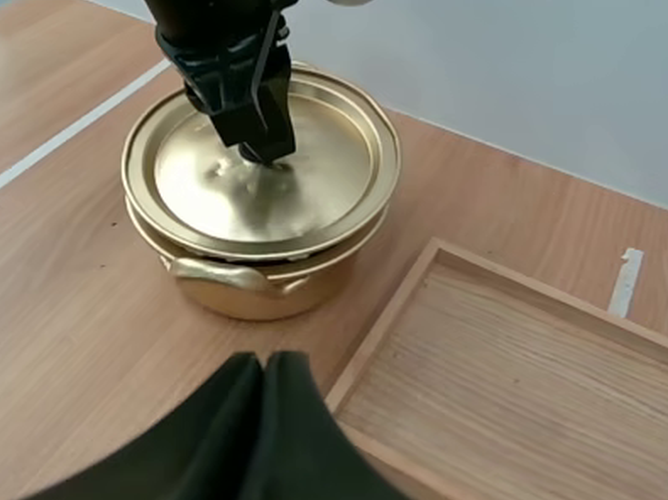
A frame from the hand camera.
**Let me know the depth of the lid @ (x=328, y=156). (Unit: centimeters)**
It's 42.3 cm away.

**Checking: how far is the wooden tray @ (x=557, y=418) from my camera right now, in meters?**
Looks like 0.380 m.

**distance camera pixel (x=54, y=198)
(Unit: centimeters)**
It's 49.5 cm away.

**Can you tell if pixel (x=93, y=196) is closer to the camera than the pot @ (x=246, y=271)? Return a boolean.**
false

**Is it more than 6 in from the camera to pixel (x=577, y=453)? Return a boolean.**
true

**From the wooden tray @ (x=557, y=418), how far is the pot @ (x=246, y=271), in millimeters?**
It comes to 197 mm.

